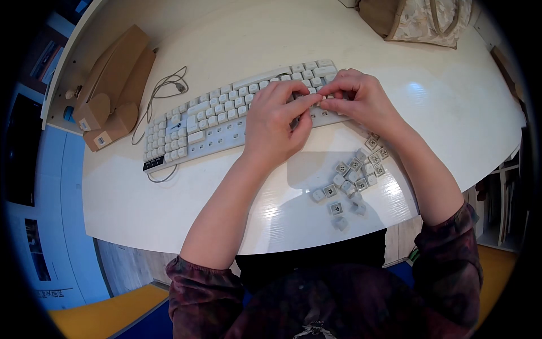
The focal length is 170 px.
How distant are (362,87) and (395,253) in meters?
1.080

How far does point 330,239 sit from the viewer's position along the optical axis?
0.233m

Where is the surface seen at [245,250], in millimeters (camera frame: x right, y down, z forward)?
(-36, 140, 262)

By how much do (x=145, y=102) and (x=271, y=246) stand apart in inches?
19.22

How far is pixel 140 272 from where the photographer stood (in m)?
1.182

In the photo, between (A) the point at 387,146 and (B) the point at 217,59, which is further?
(B) the point at 217,59

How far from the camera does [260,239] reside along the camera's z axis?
10.14 inches

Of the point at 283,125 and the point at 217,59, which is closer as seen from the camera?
the point at 283,125

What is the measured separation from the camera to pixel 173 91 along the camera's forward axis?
1.128 feet

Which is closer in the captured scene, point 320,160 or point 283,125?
point 283,125

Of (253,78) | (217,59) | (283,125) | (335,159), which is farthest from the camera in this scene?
(217,59)

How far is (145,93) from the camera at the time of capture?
1.276 feet

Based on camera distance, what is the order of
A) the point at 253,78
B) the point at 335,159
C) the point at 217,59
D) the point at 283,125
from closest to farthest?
the point at 283,125 < the point at 335,159 < the point at 253,78 < the point at 217,59

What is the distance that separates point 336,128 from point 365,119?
0.209 ft

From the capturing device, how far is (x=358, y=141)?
24.3 centimetres

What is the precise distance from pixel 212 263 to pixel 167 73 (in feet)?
1.532

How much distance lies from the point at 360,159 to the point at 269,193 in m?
0.147

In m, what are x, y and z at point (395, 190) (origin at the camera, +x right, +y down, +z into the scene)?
(0.199, 0.038, 0.214)

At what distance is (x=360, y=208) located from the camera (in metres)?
0.217

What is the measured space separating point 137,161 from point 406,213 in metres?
0.561

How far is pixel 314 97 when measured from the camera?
0.716 ft

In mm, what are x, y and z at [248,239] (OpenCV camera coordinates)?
(-30, 119, 261)

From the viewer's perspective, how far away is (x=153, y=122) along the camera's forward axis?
324 millimetres
